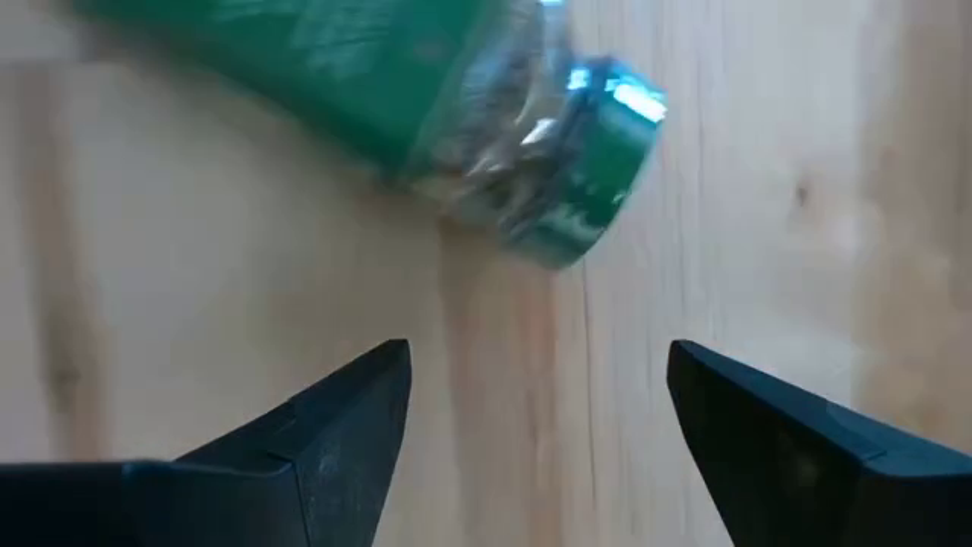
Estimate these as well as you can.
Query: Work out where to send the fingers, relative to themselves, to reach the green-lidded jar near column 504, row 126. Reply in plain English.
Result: In gripper coordinates, the offset from the fingertips to the green-lidded jar near column 504, row 126 is 0.9 centimeters left, 4.9 centimeters up and 0.1 centimeters back.
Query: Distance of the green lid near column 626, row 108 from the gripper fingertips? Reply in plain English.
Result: The green lid near column 626, row 108 lies roughly 5.4 centimeters from the fingertips.
